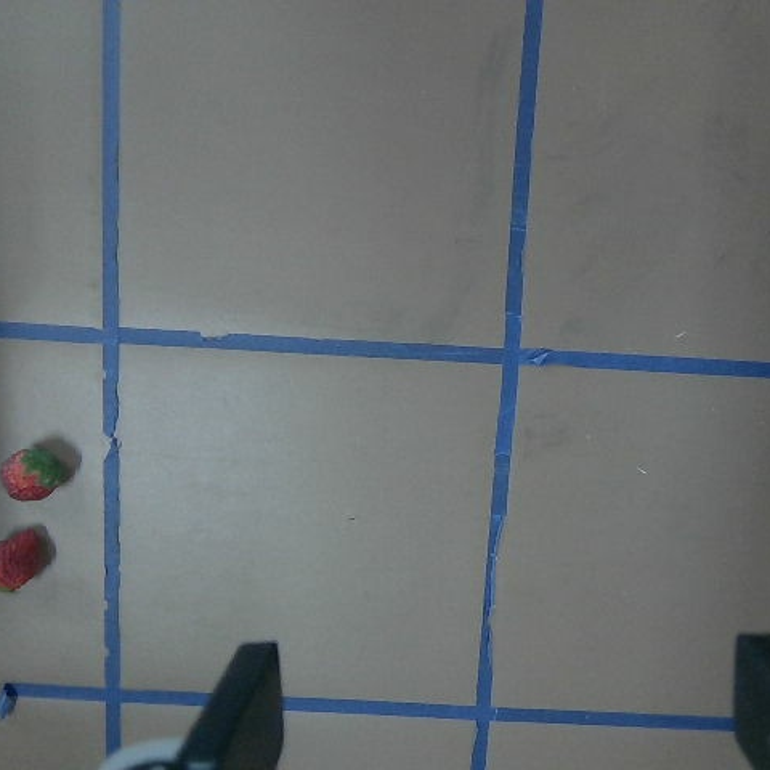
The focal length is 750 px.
> Gripper needs to go left or right to reach the strawberry near (32, 472)?
left
> Teleop check — nudging the hand 130 millimeters forward, would it still be short of the strawberry near (32, 472)?
yes
